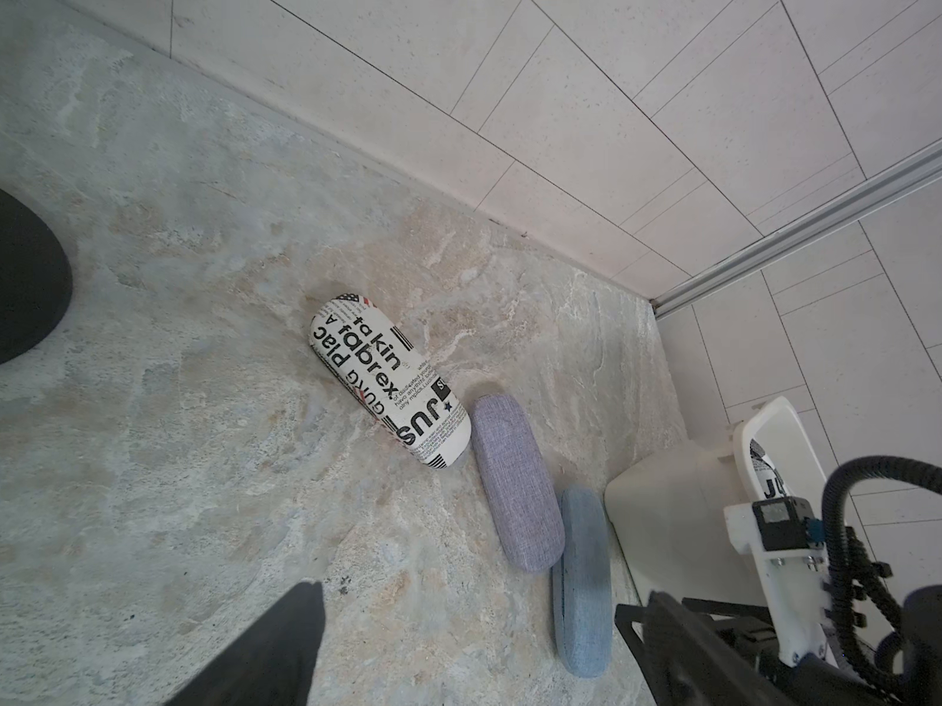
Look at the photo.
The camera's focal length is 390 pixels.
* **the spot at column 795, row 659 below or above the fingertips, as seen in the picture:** Below.
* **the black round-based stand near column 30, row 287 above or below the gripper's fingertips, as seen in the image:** Above.
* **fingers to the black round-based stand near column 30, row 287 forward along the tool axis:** 0.148m.
